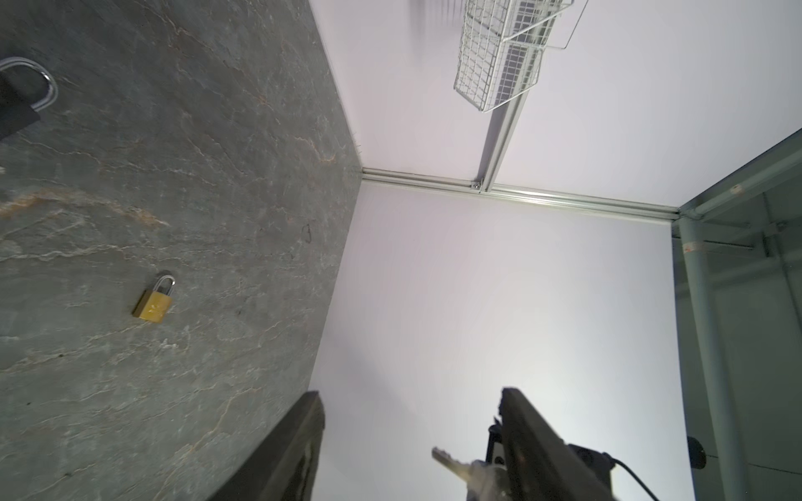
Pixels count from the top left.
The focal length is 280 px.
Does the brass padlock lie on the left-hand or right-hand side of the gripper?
left
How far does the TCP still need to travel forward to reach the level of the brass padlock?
155 millimeters
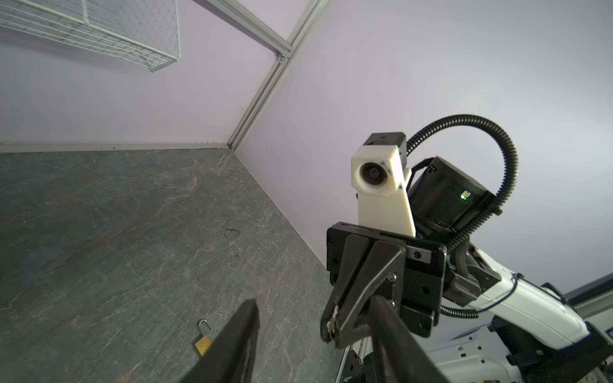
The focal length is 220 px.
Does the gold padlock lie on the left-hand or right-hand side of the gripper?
left
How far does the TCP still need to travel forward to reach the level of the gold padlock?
162 millimeters
